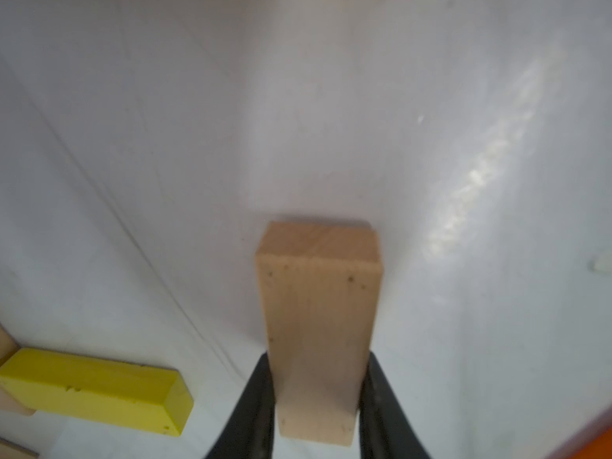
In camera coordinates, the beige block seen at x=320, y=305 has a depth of 0.067 m.
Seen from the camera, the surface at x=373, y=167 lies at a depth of 0.061 m.
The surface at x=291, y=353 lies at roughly 0.079 m from the camera.
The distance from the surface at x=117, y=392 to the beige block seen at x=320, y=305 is 0.113 m.
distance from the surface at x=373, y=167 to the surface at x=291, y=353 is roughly 0.055 m
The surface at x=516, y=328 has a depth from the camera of 0.078 m.
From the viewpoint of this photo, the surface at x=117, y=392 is 0.121 m away.
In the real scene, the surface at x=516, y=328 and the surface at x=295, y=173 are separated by 0.079 m, point to point.
